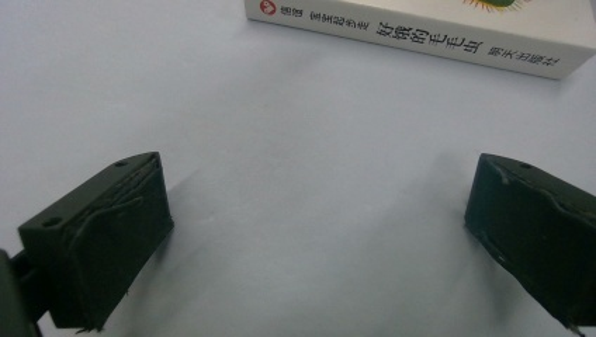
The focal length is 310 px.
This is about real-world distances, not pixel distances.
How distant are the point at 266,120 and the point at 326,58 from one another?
37 mm

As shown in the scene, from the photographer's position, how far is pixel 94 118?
111mm

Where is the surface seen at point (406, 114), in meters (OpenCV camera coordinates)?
(0.040, -0.020, 0.113)

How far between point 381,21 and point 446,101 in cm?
3.9

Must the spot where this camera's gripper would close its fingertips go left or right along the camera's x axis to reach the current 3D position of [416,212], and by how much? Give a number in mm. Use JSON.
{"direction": "right", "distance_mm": 29}

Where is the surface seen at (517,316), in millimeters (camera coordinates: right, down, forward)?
(63, 43, 87)

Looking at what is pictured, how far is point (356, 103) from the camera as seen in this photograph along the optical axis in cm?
11.5

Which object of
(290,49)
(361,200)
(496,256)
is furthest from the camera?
(290,49)

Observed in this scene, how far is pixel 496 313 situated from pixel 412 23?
10.1cm

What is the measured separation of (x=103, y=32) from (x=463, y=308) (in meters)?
0.167

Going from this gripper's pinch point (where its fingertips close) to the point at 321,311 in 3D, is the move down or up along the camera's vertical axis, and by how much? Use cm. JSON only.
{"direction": "down", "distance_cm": 3.9}

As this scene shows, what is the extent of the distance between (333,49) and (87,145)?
99 millimetres

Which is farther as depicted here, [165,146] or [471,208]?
[165,146]

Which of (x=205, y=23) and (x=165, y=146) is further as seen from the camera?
(x=205, y=23)

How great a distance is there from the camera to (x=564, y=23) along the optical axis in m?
0.110

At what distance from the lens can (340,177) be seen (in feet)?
0.338

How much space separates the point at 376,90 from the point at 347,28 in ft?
0.094

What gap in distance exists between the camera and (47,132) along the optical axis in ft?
0.356

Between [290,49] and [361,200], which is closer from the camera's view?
[361,200]

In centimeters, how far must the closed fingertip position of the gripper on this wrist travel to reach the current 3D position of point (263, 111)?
3.2

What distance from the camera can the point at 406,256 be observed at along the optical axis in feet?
0.306

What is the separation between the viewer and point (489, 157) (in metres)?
0.077

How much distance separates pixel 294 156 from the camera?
106 mm

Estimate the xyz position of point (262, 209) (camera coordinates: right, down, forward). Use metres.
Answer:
(-0.012, 0.013, 0.098)

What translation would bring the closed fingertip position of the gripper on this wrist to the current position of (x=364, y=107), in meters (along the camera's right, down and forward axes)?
(0.015, -0.025, 0.002)

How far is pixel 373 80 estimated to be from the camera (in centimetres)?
11.9

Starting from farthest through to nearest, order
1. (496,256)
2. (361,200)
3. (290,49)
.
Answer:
(290,49) → (361,200) → (496,256)
